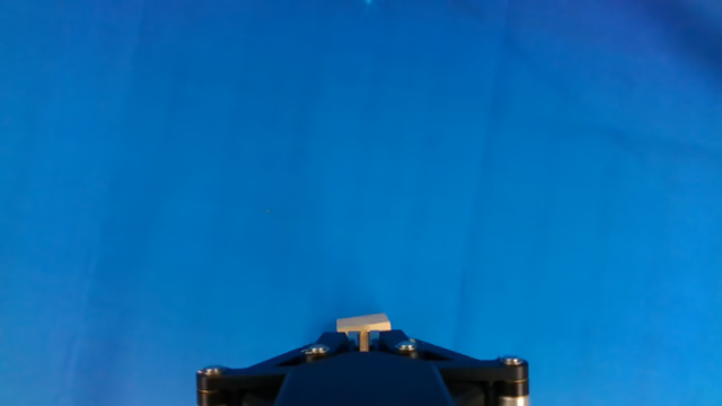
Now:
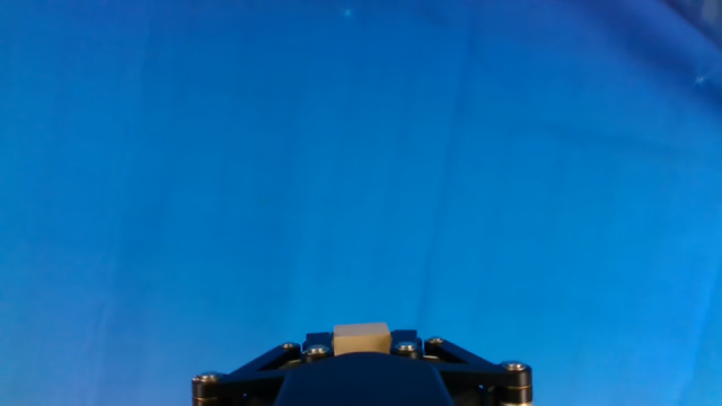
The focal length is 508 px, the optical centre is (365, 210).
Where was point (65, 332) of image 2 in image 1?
[29, 372]
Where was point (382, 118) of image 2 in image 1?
[408, 119]
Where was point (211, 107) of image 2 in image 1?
[211, 106]
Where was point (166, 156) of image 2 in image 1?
[156, 161]
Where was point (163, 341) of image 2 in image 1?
[146, 383]
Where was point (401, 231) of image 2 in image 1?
[430, 249]
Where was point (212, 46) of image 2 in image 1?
[213, 37]
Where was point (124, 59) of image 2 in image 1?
[112, 50]
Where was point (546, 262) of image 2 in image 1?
[600, 285]
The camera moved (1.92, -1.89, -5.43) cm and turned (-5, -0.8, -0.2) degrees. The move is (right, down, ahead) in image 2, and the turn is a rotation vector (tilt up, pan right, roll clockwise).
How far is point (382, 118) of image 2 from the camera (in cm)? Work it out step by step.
In image 1: (408, 119)
Lens distortion: small
With the camera's turn undone = (408, 119) rotated by (5, 0.8, 0.2) degrees = (416, 72)
Parallax in y = 72 - 118 = -46 px
Pixels from centre = 72 - 210 = -138 px
Depth = (focal length × move down - pixels from centre × move ahead) / parallax = (508 × (-1.89) - (-138) × (-5.43)) / (-46) = (-960.12 - 749.34) / (-46) = -1709.46 / (-46) = 37.2 cm
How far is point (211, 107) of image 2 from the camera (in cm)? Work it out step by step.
In image 1: (211, 106)
Lens distortion: small
With the camera's turn undone = (211, 106) rotated by (5, 0.8, 0.2) degrees = (216, 59)
Parallax in y = 59 - 107 = -48 px
Pixels from centre = 59 - 210 = -151 px
Depth = (focal length × move down - pixels from centre × move ahead) / parallax = (508 × (-1.89) - (-151) × (-5.43)) / (-48) = (-960.12 - 819.93) / (-48) = -1780.05 / (-48) = 37.1 cm
